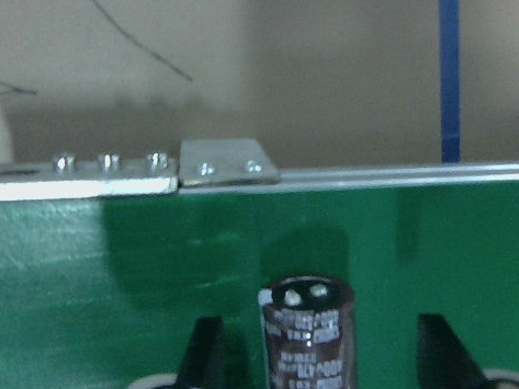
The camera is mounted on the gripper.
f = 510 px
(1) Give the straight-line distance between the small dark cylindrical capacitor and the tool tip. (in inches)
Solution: About 0.5 inches.
